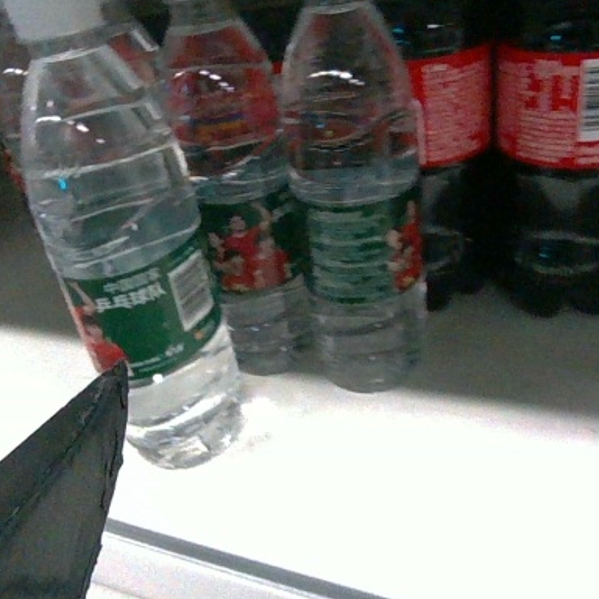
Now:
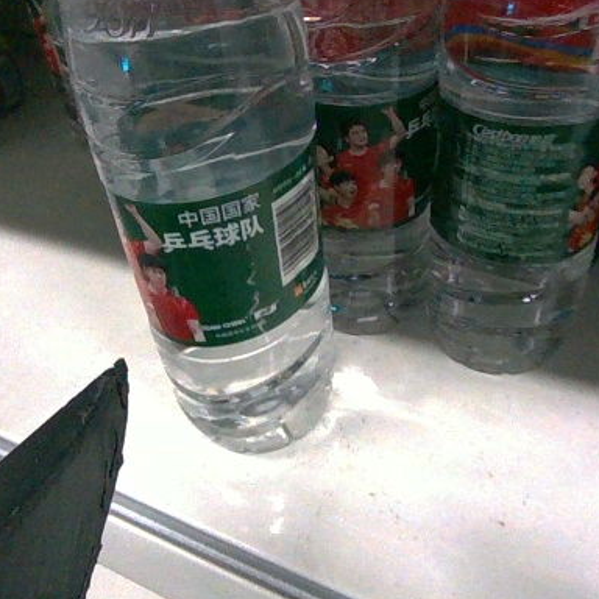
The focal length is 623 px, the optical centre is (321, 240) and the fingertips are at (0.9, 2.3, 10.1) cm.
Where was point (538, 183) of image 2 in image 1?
[359, 244]
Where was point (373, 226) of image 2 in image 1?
[260, 288]
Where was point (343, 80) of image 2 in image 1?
[221, 186]
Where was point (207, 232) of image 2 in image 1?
[125, 295]
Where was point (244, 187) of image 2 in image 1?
[148, 264]
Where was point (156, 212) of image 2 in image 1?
[90, 285]
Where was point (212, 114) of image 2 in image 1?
[124, 219]
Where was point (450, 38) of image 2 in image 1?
[288, 153]
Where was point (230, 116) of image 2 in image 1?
[134, 218]
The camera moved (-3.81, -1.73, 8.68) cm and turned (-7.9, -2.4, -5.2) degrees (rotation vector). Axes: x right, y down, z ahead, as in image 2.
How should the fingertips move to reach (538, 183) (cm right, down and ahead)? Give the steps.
In image 1: (359, 244)
Lens distortion: small
With the camera's turn undone = (359, 244) rotated by (7.9, 2.4, 5.2) degrees = (389, 162)
Disparity in x = 389 - 538 = -149 px
Pixels from centre = 389 - 321 = 68 px
Depth = (focal length * move right - pixels from centre * move ahead) / disparity = (623 * (-3.81) - 68 * 8.68) / (-149) = (-2373.63 - 590.24) / (-149) = -2963.87 / (-149) = 19.9 cm
Right of the camera = (x - centre x) * depth / focal length = (538 - 321) * 19.9 / 623 = 6.9 cm
Down from the camera = (y - centre y) * depth / focal length = (183 - 240) * 19.9 / 623 = -1.8 cm
Offset = (right, down, depth) - fingertips = (6.9, -1.8, 19.9) - (0.9, 2.3, 10.1) = (6.0, -4.1, 9.8) cm
Between the fingers? no
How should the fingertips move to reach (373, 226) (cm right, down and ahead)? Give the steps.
In image 1: (260, 288)
Lens distortion: small
With the camera's turn undone = (260, 288) rotated by (7.9, 2.4, 5.2) degrees = (286, 198)
Disparity in x = 286 - 373 = -87 px
Pixels from centre = 286 - 321 = -35 px
Depth = (focal length * move right - pixels from centre * move ahead) / disparity = (623 * (-3.81) - (-35) * 8.68) / (-87) = (-2373.63 - (-303.8)) / (-87) = -2069.83 / (-87) = 23.8 cm
Right of the camera = (x - centre x) * depth / focal length = (373 - 321) * 23.8 / 623 = 2.0 cm
Down from the camera = (y - centre y) * depth / focal length = (226 - 240) * 23.8 / 623 = -0.5 cm
Offset = (right, down, depth) - fingertips = (2.0, -0.5, 23.8) - (0.9, 2.3, 10.1) = (1.1, -2.8, 13.7) cm
Between the fingers? no
